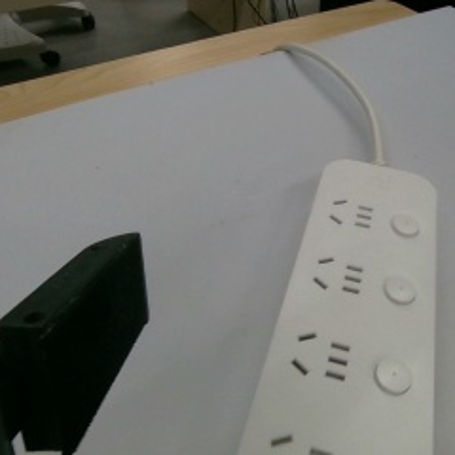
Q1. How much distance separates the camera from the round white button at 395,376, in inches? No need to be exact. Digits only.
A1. 6

